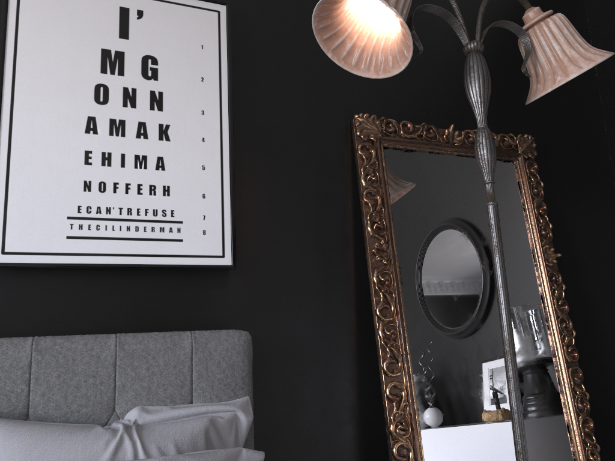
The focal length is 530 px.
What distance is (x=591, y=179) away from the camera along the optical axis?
279 centimetres

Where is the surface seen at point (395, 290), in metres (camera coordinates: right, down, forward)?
(0.34, 0.19, 2.09)

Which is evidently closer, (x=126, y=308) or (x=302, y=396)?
(x=126, y=308)

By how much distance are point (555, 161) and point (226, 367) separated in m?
2.00

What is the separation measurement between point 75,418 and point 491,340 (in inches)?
62.6

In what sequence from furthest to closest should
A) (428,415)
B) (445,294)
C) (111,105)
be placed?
(445,294) → (428,415) → (111,105)

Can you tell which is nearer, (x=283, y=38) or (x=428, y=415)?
(x=428, y=415)

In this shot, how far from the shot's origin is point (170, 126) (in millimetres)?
1943

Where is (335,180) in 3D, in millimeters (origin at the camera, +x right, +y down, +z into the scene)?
(116, -250, 2213)

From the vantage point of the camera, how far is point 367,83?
7.79 ft

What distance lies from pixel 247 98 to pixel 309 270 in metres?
0.73

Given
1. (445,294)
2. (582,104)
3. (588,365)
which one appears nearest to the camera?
(445,294)

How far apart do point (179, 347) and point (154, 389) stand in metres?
0.15

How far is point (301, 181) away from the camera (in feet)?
7.06

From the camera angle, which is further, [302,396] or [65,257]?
[302,396]

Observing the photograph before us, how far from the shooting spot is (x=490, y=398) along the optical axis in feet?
7.00

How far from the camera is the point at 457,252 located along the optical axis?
2.28 meters

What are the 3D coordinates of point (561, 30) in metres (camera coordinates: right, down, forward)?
(0.86, -0.71, 1.80)

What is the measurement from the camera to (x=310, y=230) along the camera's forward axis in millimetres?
2125

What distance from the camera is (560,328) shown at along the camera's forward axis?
2.35 m

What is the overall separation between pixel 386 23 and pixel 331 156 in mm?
650

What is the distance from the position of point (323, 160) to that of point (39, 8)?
45.7 inches

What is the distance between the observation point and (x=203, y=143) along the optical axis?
198 cm
